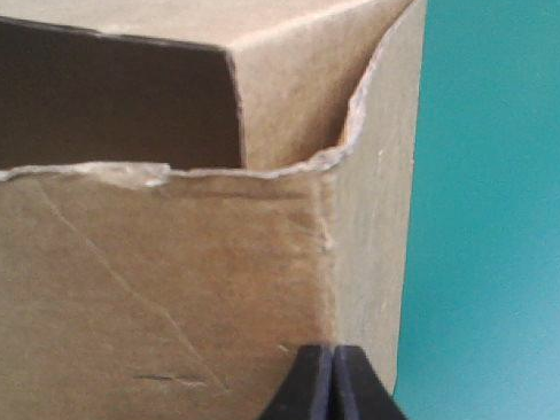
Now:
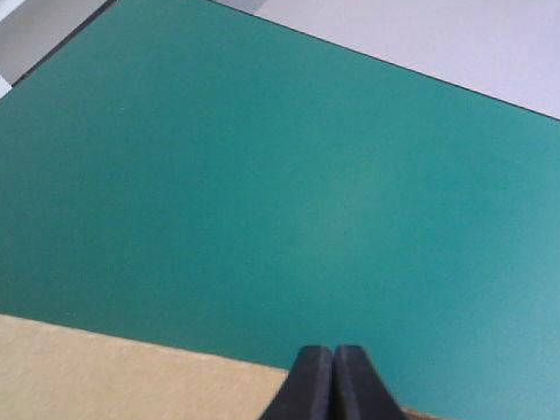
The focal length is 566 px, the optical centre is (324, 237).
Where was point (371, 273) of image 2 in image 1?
[427, 112]
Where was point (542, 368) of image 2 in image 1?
out of view
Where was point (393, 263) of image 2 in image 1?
[453, 106]
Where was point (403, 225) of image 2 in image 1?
[468, 75]
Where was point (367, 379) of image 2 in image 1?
on the gripper
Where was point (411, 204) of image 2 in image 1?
[479, 58]
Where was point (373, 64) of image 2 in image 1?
out of view
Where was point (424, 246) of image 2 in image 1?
[490, 94]
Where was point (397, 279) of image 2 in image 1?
[456, 120]
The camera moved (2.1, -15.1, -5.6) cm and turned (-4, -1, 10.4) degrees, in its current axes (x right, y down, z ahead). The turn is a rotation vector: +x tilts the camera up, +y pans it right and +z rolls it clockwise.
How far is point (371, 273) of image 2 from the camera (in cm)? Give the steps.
In image 1: (427, 112)
Lens distortion: small
With the camera's turn undone = (427, 112) rotated by (4, 1, -10.4) degrees = (411, 52)
Disparity in y = 52 − 273 = -221 px
Pixels from centre = 52 − 237 = -185 px
Depth = (focal length × move down − pixels from centre × move ahead) / disparity = (566 × (-15.1) − (-185) × (-5.6)) / (-221) = (-8546.6 − 1036) / (-221) = -9582.6 / (-221) = 43.4 cm
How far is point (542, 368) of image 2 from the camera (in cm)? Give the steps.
In image 1: out of view, so can't triangulate
Estimated depth ≈ 36.6 cm
